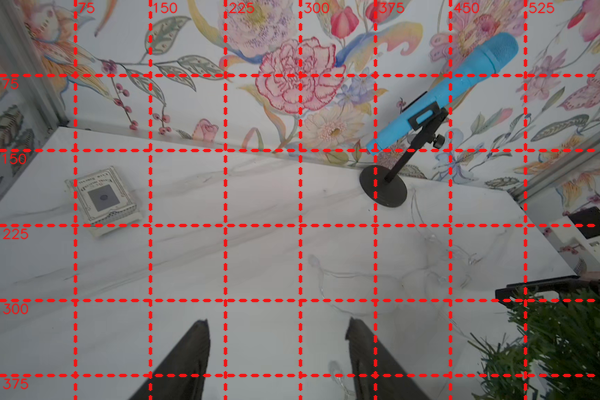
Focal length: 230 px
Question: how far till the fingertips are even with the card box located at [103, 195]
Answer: 24.3 cm.

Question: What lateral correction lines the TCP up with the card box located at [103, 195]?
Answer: Left 25.6 cm.

